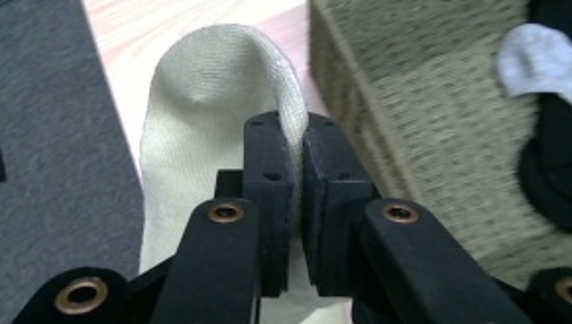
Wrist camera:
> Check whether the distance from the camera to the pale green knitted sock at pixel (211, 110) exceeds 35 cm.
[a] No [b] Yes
a
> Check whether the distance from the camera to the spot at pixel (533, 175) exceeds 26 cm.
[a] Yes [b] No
a
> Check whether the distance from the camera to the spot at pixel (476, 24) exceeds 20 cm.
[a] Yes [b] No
a
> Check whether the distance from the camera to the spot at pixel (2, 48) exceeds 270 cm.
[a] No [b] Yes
a
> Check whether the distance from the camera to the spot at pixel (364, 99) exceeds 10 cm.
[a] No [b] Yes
b
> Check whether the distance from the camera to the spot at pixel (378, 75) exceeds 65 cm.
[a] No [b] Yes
a
